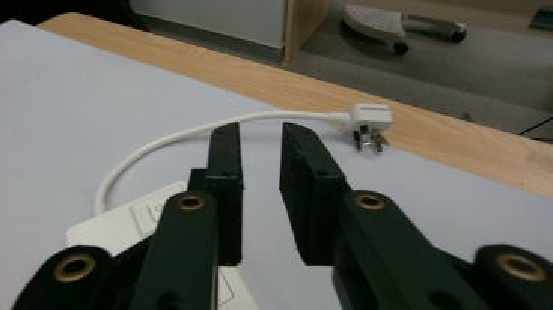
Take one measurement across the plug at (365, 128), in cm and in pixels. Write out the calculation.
Physical size ≈ 4.3 cm
Endpoints: (360, 150), (372, 103)
Size in the image = √((372 − 360)² + (150 − 103)²) = 49 px
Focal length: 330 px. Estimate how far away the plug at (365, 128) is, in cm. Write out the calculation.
Depth = focal length × physical size ÷ size in the image = 330 × 4.3 ÷ 49 = 29.0 cm
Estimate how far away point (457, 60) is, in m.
1.513
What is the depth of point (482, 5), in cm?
108.0
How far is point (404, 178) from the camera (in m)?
0.262
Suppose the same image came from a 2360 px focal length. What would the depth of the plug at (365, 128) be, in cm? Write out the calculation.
Depth = focal length × physical size ÷ size in the image = 2360 × 4.3 ÷ 49 = 207.1 cm
